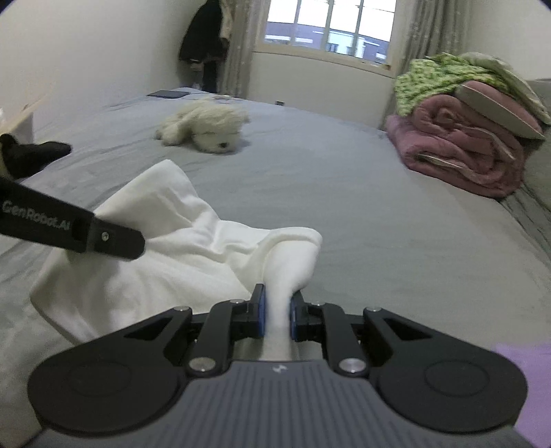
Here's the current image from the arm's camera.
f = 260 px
Query: Of the grey bed located at column 378, row 224 and the white plush toy located at column 207, row 129, which has the smaller depth?
Result: The grey bed.
Query: What's the camera's distance to the spot at column 247, row 105? Measure in inches.
Result: 49.8 inches.
Query: Estimate the distance from the camera to the rolled pink blanket located at column 461, row 151. Measure in inches.
Result: 26.1 inches.
Query: Which is the more distant of the spot at column 484, row 241 and the spot at column 266, row 134?
Result: The spot at column 266, row 134.
Query: What is the true 3D distance from the grey bed located at column 378, row 224 to the rolled pink blanket located at column 461, row 151? Measure in inches.
Result: 22.3 inches.
Query: How far does the camera sit from the spot at column 187, row 433? Measure in inches.
Result: 1.4 inches.
Query: How far from the spot at column 426, row 264 is the white plush toy located at column 207, row 129? Measure in inches.
Result: 20.2 inches.
